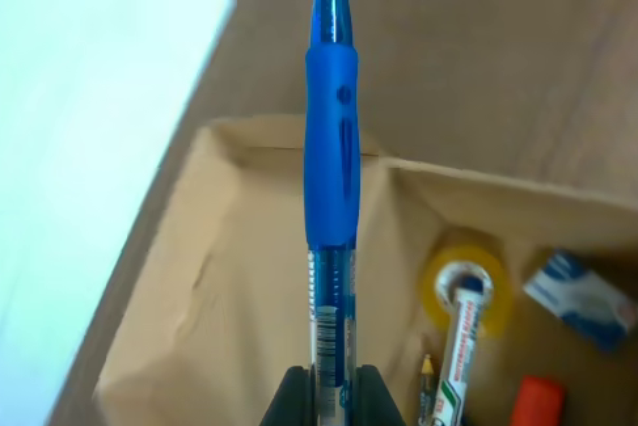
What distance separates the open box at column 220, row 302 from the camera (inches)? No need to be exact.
About 11 in from the camera.
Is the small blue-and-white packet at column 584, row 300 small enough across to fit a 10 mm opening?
No
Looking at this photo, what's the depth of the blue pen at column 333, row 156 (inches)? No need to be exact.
Estimated at 3 in.
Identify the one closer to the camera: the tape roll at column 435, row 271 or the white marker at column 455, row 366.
The white marker sits closer.
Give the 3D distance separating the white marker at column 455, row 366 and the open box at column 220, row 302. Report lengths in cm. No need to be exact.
The distance is about 15 cm.
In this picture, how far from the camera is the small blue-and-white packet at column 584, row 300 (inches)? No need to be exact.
Looks like 9 in.
